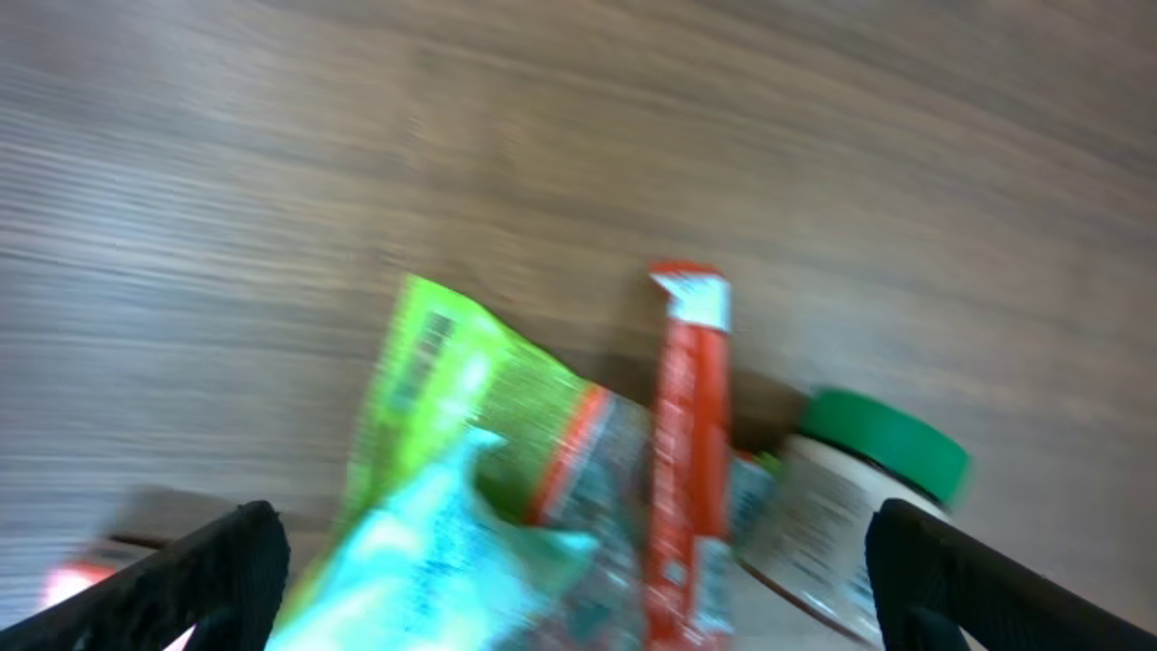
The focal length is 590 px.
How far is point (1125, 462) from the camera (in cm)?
35.8
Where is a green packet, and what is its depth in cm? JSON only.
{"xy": [463, 377], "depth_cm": 21.5}
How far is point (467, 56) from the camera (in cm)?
22.5
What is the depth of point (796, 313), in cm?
27.7
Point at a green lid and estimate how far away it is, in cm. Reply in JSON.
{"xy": [850, 422], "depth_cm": 23.3}
